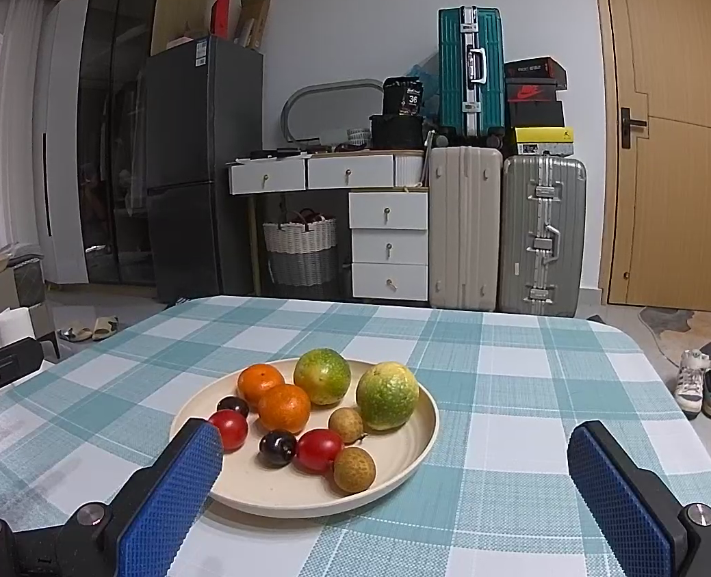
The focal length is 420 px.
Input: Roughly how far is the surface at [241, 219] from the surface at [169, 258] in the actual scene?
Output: Approximately 48.6 centimetres.
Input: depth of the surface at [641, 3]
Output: Approximately 156.5 centimetres.
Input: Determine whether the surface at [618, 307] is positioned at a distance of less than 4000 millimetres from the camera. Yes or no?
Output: Yes.
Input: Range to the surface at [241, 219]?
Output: Approximately 224.0 centimetres.
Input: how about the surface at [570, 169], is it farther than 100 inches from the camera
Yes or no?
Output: No.
